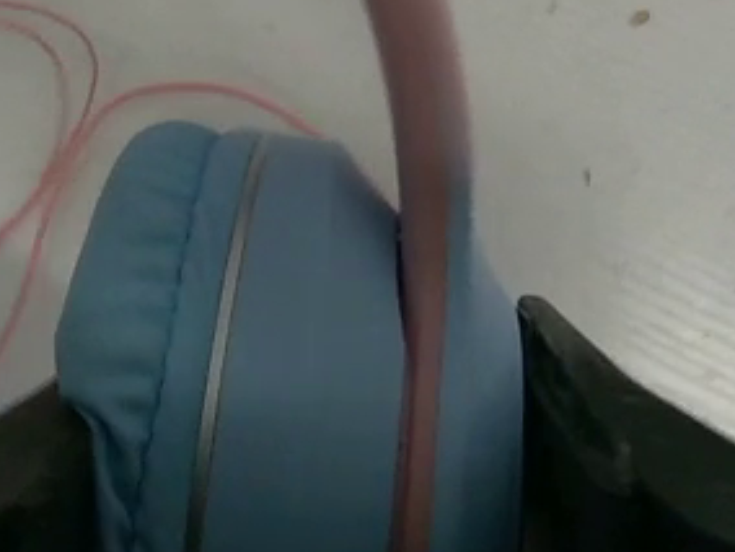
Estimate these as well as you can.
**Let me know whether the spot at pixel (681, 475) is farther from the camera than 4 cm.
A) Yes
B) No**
A) Yes

